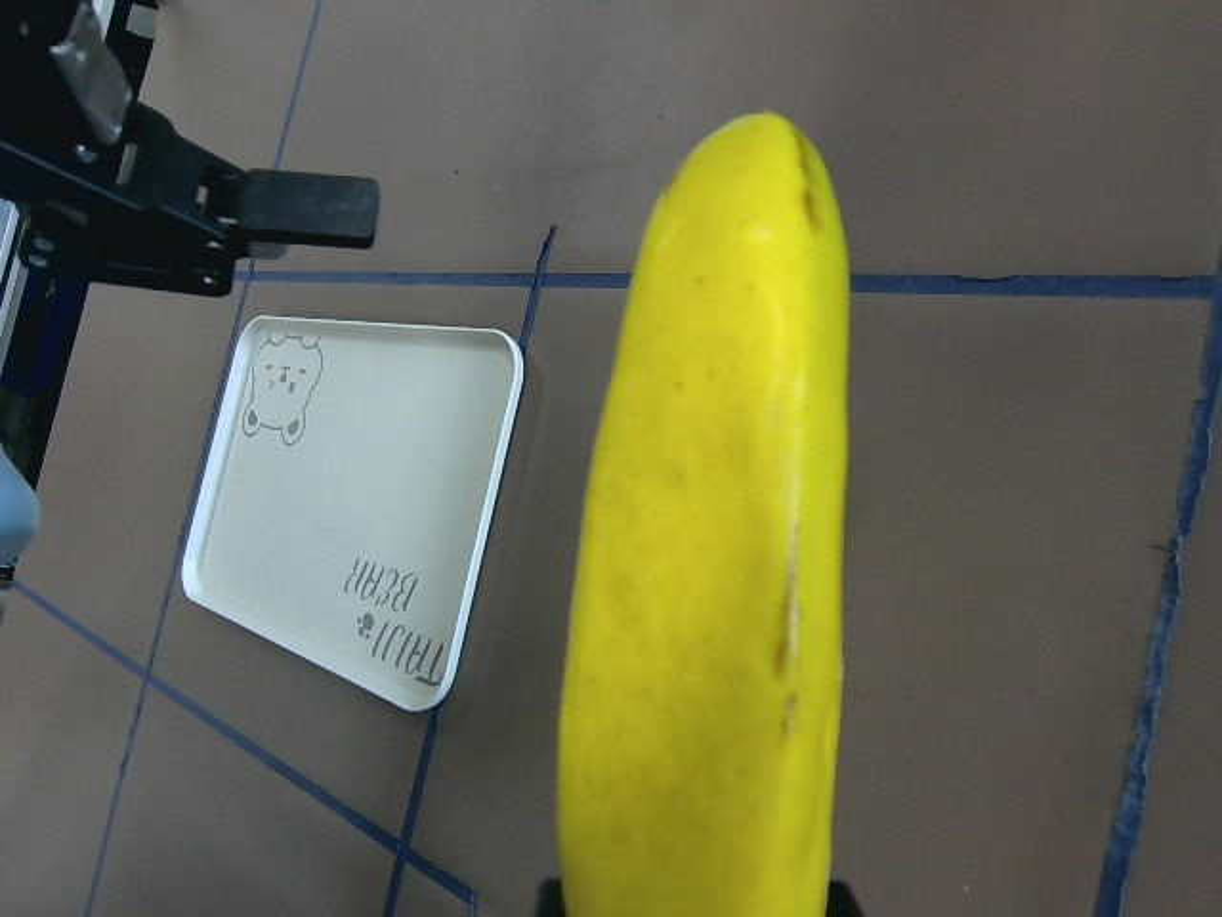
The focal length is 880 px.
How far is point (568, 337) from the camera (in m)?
0.589
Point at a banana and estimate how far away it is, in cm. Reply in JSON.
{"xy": [701, 663], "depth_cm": 11.7}
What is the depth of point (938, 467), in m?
0.421
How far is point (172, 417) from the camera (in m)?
0.917
